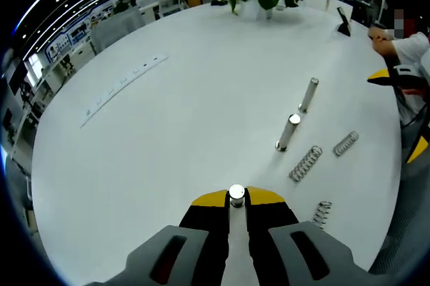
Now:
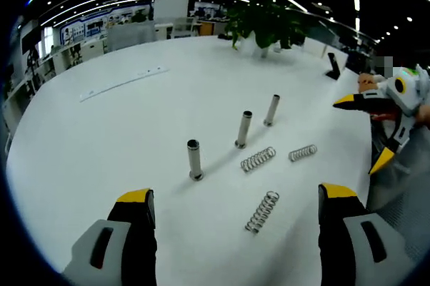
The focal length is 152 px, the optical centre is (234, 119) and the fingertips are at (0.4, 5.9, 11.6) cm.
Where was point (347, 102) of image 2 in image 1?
[382, 78]
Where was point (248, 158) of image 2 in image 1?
[296, 166]
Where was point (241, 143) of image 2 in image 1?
[283, 145]
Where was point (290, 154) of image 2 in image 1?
[335, 148]
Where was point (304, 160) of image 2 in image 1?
[348, 152]
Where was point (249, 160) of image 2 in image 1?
[297, 168]
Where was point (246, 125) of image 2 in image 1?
[291, 129]
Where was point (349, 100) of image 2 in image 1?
[384, 76]
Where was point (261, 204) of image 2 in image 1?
[315, 214]
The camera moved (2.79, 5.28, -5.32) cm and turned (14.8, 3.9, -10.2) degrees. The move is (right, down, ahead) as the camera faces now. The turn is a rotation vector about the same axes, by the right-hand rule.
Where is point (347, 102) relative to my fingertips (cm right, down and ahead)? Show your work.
Same point in image 1: (382, 78)
Lens distortion: large, but it mostly cancels out here
With the camera's turn undone = (382, 78) rotated by (-14.8, -3.9, 10.2) degrees = (363, 143)
Shift in y = 143 - 102 = 41 px
Pixels from centre = 143 - 119 = 24 px
Depth = (focal length · move down - pixels from centre · move ahead) / shift = (152 · 5.28 - 24 · (-5.32)) / 41 = (802.56 - (-127.68)) / 41 = 930.24 / 41 = 22.7 cm
Right of the camera ≈ 21.3 cm
Down from the camera ≈ -3.3 cm
Offset = (right, down, depth) - fingertips = (21.3, -3.3, 22.7) - (0.4, 5.9, 11.6) = (20.9, -9.2, 11.1) cm
Between the fingers? no
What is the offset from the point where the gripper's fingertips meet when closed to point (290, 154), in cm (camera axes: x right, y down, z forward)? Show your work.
Same point in image 1: (335, 148)
Lens distortion: too large to triangulate
Depth by eye ≈ 21.3 cm
Right of the camera ≈ 8.4 cm
Down from the camera ≈ 5.2 cm
Offset = (right, down, depth) - fingertips = (8.4, 5.2, 21.3) - (0.4, 5.9, 11.6) = (8.0, -0.7, 9.7) cm
Between the fingers? no
